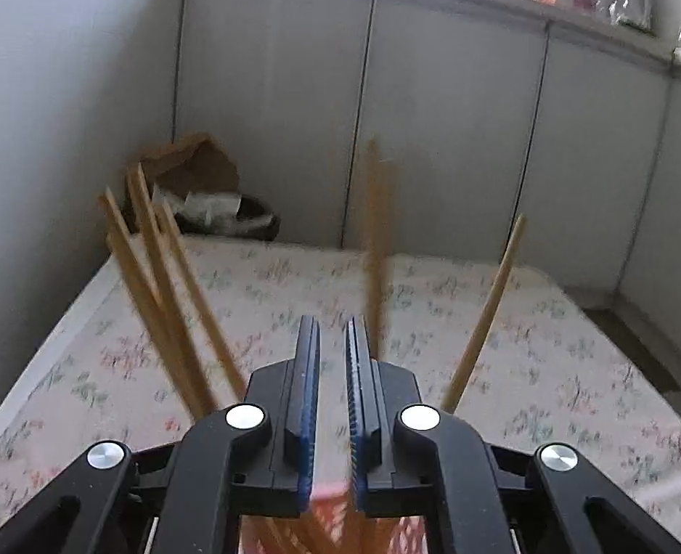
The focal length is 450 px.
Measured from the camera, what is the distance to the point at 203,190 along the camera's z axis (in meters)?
0.775

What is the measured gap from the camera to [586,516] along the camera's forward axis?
0.054 metres

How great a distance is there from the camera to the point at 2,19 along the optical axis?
293 mm

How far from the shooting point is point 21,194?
1.345 ft

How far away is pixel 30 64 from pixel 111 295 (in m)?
0.276

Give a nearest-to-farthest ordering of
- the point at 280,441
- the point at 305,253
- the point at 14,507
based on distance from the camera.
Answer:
1. the point at 280,441
2. the point at 14,507
3. the point at 305,253

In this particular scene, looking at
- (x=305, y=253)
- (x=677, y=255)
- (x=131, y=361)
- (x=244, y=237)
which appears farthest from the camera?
(x=677, y=255)

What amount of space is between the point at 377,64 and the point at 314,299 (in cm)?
58.7

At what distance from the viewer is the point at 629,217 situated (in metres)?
1.009

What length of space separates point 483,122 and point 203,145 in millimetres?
586

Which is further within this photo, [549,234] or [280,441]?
[549,234]

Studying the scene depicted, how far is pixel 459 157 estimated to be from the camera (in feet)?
3.058

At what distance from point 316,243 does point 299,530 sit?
88.5 centimetres

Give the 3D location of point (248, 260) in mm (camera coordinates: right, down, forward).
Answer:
(-111, -19, 536)

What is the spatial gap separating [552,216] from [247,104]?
0.757 m

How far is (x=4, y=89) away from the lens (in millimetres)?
335

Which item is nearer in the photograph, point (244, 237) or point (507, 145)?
point (244, 237)

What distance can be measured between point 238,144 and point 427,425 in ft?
3.001

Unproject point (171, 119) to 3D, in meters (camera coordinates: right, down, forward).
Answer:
(-0.365, -0.332, 0.873)

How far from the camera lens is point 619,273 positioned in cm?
108.8

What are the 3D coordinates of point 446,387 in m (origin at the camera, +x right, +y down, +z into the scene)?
(0.093, 0.099, 0.381)

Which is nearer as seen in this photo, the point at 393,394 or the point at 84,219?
the point at 393,394

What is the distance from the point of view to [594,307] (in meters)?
1.139
